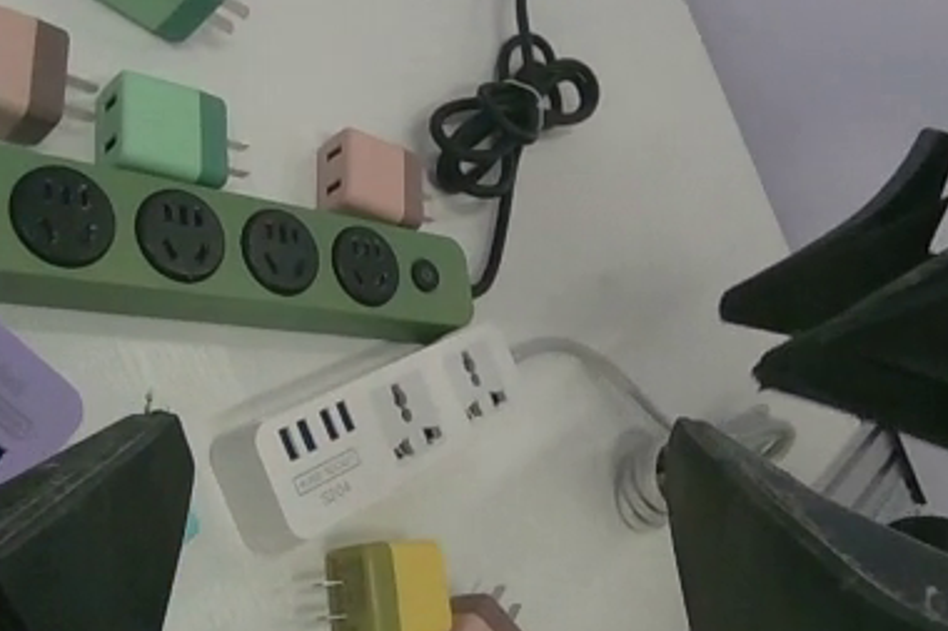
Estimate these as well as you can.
Q1. If you stood where the camera is, facing the same way, which way, left or right, would you turn your head to look straight at the green power strip at (33, 228)?
A1. Left

Q2. Starting your eye at the white power strip at (300, 470) in the image and moving it to the green power strip at (33, 228), does your gaze move right or left?
A2. Left

Q3. To get the white power strip at (300, 470) farther from the gripper, should someone slide it left or right in the camera image?
A3. Left

